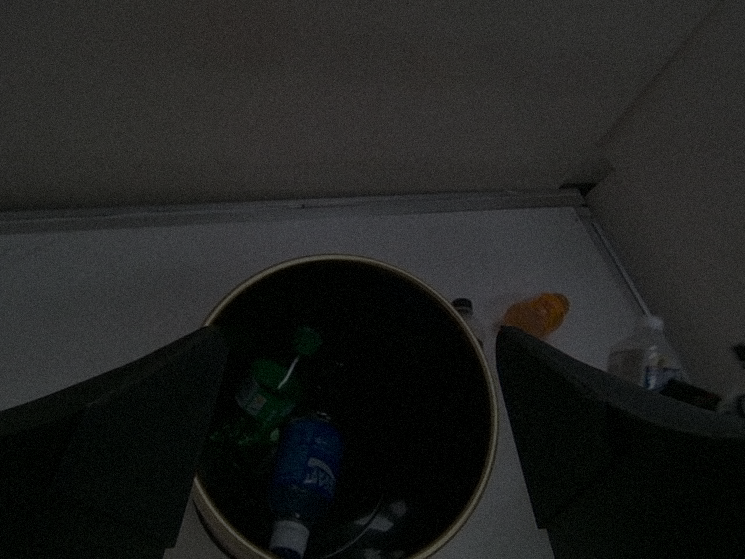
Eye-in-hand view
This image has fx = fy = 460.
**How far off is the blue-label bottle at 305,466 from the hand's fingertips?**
0.299 meters

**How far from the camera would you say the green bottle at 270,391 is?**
0.434 meters

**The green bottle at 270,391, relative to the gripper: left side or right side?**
left

